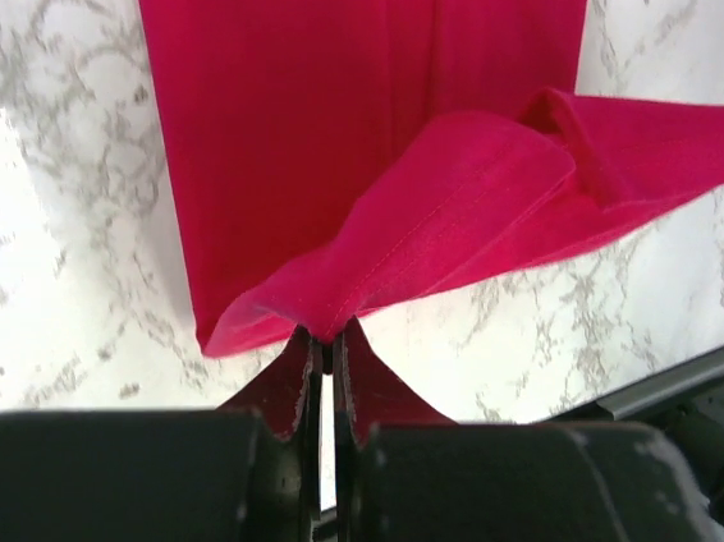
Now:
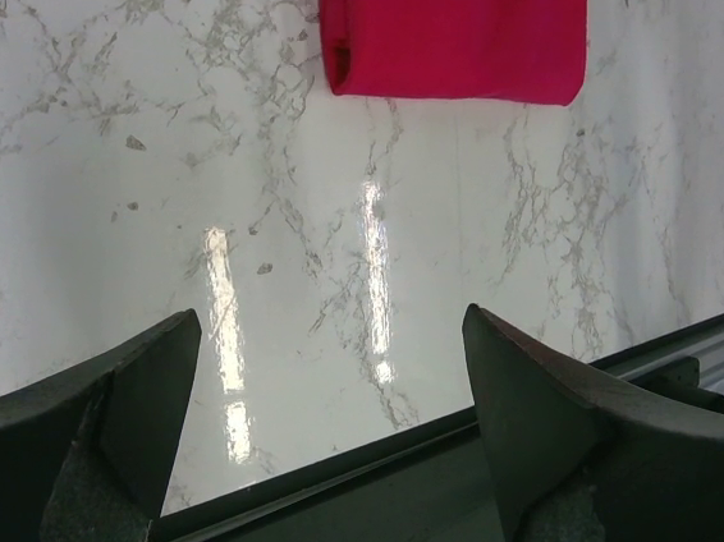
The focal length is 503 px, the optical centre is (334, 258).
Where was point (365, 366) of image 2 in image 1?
hidden
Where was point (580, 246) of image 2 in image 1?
[591, 279]
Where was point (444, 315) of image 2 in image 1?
hidden
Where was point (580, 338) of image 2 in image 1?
[577, 379]
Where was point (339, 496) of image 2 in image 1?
out of view
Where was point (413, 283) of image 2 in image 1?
hidden
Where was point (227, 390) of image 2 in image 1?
hidden
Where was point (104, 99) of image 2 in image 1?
out of view
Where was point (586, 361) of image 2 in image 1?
[583, 399]
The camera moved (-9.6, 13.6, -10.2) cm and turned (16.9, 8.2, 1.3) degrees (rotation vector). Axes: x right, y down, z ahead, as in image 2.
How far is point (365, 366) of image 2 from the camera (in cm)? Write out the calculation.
Match in image 1: hidden, so can't triangulate
Depth: about 36.1 cm
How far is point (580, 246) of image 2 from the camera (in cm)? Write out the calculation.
Match in image 1: (591, 279)
Lens distortion: small
With the camera's turn undone = (591, 279) rotated by (-16.9, -8.2, -1.3) degrees = (519, 423)
Parallax in y = 423 - 246 = 177 px
Pixels from centre = 423 - 258 = 165 px
Depth = (focal length * move down - pixels from centre * move ahead) / parallax = (503 * 13.6 - 165 * (-10.2)) / 177 = (6840.8 - (-1683)) / 177 = 8523.8 / 177 = 48.2 cm
